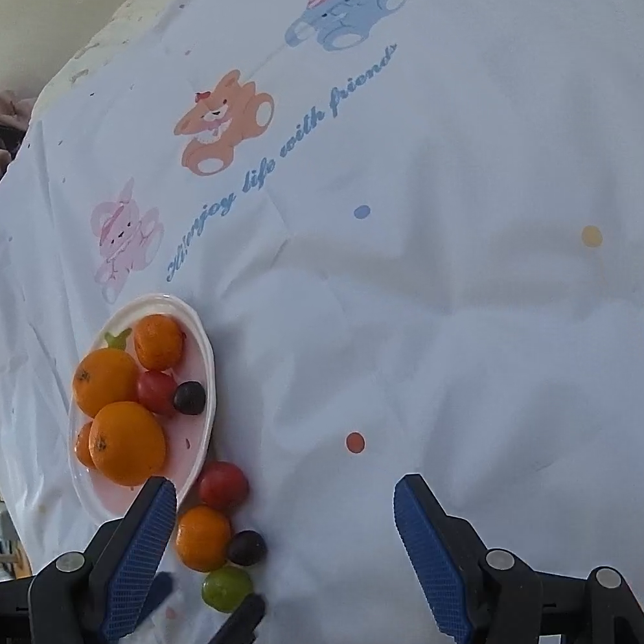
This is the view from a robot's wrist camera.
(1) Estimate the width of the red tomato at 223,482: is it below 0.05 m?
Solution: yes
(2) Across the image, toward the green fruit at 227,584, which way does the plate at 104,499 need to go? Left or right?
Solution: right
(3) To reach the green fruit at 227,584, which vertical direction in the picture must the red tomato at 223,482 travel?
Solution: down
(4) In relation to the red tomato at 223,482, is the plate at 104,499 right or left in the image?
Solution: left
